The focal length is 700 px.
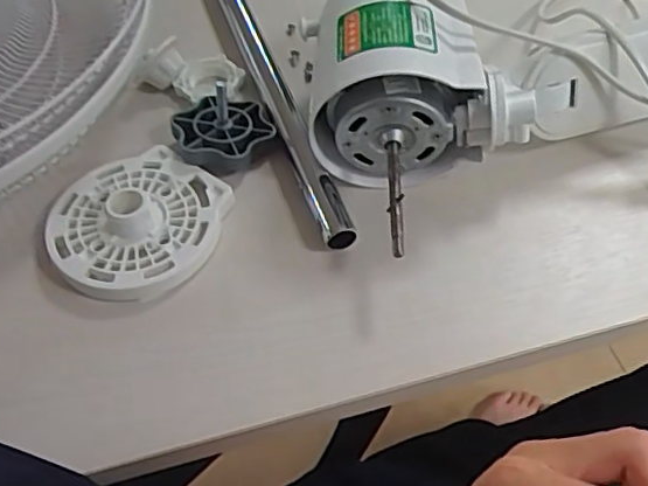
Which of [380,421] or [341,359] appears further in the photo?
[380,421]

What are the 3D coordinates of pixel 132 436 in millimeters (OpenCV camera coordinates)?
(-111, 112, 414)

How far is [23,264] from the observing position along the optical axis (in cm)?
48.9

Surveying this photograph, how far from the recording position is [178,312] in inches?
18.59

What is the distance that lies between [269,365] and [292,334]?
1.03 inches

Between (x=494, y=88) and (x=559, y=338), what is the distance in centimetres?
16.9

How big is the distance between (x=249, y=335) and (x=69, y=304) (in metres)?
0.121

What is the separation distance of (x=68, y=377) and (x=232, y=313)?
0.107 meters

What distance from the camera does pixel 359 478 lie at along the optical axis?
0.645 metres

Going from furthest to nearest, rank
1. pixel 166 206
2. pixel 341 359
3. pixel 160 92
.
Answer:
pixel 160 92 → pixel 166 206 → pixel 341 359

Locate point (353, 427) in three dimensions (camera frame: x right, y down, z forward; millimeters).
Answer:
(27, 168, 643)

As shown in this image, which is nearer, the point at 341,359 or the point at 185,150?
the point at 341,359

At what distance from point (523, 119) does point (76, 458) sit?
0.354m

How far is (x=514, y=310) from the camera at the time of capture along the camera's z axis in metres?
0.460

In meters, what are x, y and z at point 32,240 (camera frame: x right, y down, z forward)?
(-0.202, -0.002, 0.501)

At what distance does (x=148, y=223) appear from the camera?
48.7cm

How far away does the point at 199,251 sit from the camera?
1.571ft

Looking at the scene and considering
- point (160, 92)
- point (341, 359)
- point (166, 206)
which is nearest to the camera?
point (341, 359)

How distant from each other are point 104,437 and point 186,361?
0.214ft

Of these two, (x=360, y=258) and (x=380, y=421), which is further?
(x=380, y=421)

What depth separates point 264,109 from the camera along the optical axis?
1.818ft

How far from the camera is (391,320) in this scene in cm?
46.1

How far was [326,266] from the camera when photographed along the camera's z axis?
48.7 centimetres
